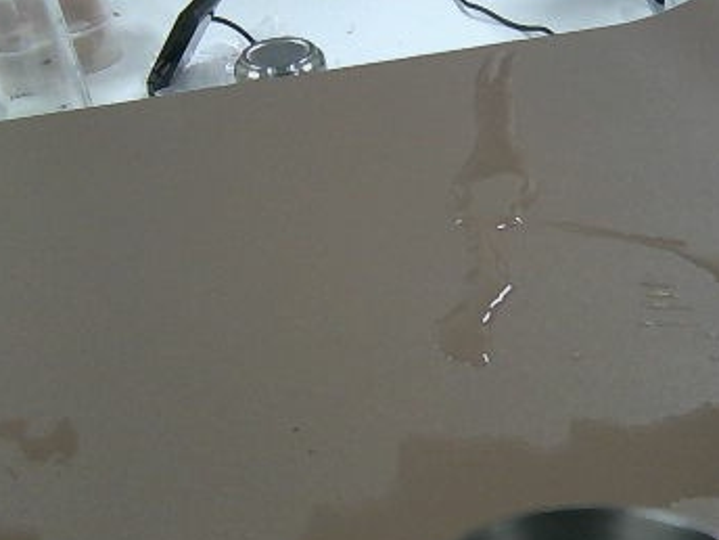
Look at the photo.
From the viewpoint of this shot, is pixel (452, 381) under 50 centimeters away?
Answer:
Yes
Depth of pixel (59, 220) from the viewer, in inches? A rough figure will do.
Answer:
15 inches
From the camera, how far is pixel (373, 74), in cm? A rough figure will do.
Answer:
46 centimeters
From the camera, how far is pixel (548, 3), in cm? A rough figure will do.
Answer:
78 centimeters
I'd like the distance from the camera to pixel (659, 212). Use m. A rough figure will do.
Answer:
0.34 meters
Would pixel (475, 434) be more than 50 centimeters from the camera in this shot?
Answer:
No
